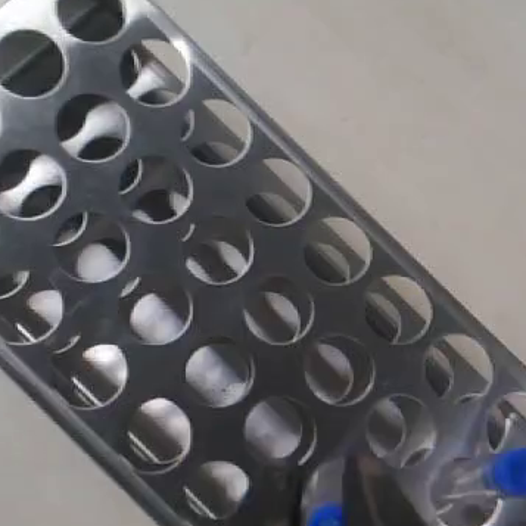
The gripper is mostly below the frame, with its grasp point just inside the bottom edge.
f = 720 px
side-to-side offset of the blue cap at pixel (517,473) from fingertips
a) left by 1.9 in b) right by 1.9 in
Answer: b)
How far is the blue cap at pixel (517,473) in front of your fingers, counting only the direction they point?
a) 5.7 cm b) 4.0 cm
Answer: a)
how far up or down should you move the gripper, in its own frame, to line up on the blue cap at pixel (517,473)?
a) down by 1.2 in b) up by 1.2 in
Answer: a)
